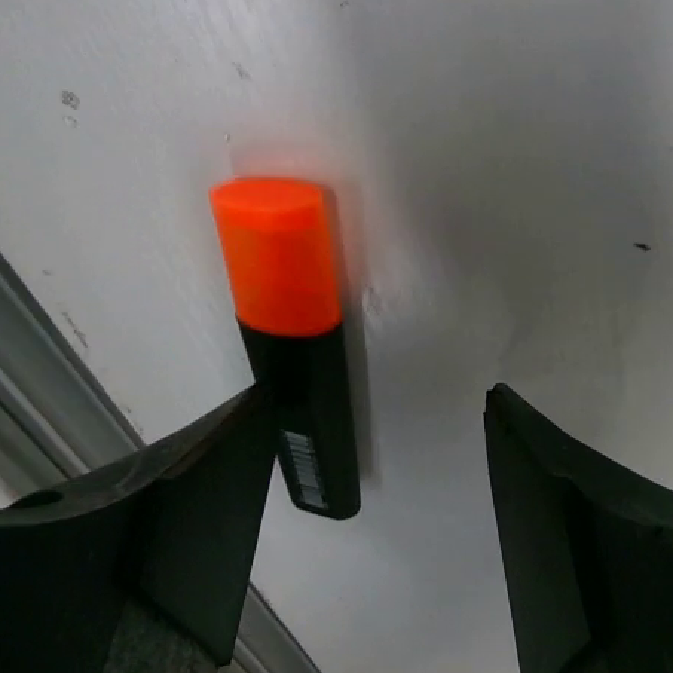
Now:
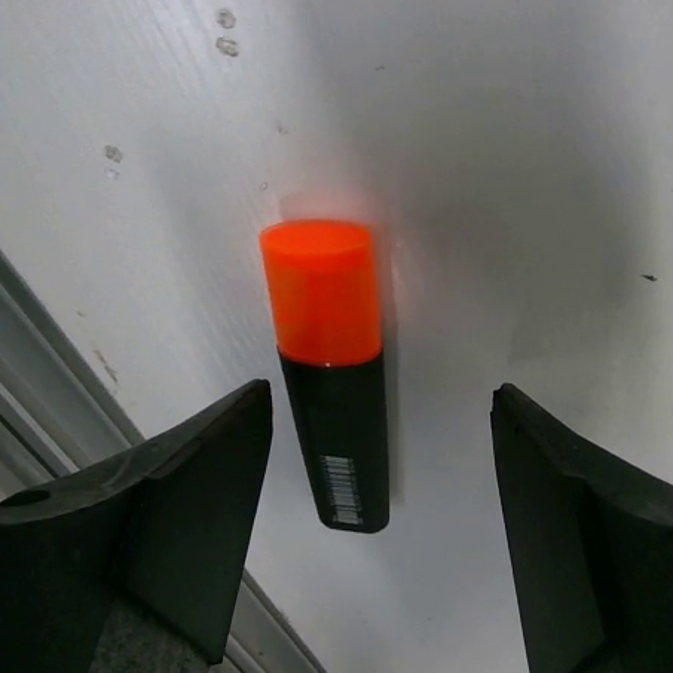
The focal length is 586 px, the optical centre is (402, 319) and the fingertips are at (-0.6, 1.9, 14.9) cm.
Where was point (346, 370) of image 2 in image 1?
[304, 342]
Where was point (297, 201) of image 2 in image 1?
[254, 155]
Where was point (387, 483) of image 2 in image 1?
[355, 466]
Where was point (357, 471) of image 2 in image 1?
[317, 451]
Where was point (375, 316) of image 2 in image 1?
[331, 284]
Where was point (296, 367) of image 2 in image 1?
[253, 335]
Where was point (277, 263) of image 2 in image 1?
[228, 221]
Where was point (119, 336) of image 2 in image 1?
[86, 298]
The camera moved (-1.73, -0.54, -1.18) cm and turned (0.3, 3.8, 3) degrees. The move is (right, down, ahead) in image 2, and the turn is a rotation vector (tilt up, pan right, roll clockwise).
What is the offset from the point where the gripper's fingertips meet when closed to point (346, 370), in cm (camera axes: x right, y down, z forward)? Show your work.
Same point in image 1: (304, 342)
Lens distortion: small
Corrected for the turn = (304, 342) rotated by (-0.3, -3.8, -3) degrees = (265, 352)
Shift in x = 265 − 346 = -81 px
Pixels from centre = 265 − 402 = -137 px
Depth = (focal length × move right − pixels from centre × move ahead) / shift = (586 × (-1.73) − (-137) × (-1.18)) / (-81) = (-1013.78 − 161.66) / (-81) = -1175.44 / (-81) = 14.5 cm
Right of the camera = (x − centre x) × depth / focal length = (346 − 402) × 14.5 / 586 = -1.4 cm
Down from the camera = (y − centre y) × depth / focal length = (370 − 319) × 14.5 / 586 = 1.3 cm
Offset = (right, down, depth) − fingertips = (-1.4, 1.3, 14.5) − (-0.6, 1.9, 14.9) = (-0.8, -0.6, -0.4) cm
Would the fingertips close on that exact spot? yes
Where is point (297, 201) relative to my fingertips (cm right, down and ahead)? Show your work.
Same point in image 1: (254, 155)
Lens distortion: small
Corrected for the turn = (254, 155) rotated by (-0.3, -3.8, -3) degrees = (204, 164)
Shift in x = 204 − 297 = -93 px
Pixels from centre = 204 − 402 = -198 px
Depth = (focal length × move right − pixels from centre × move ahead) / shift = (586 × (-1.73) − (-198) × (-1.18)) / (-93) = (-1013.78 − 233.64) / (-93) = -1247.42 / (-93) = 13.4 cm
Right of the camera = (x − centre x) × depth / focal length = (297 − 402) × 13.4 / 586 = -2.4 cm
Down from the camera = (y − centre y) × depth / focal length = (201 − 319) × 13.4 / 586 = -2.7 cm
Offset = (right, down, depth) − fingertips = (-2.4, -2.7, 13.4) − (-0.6, 1.9, 14.9) = (-1.8, -4.6, -1.5) cm
Would the fingertips close on that exact spot? no
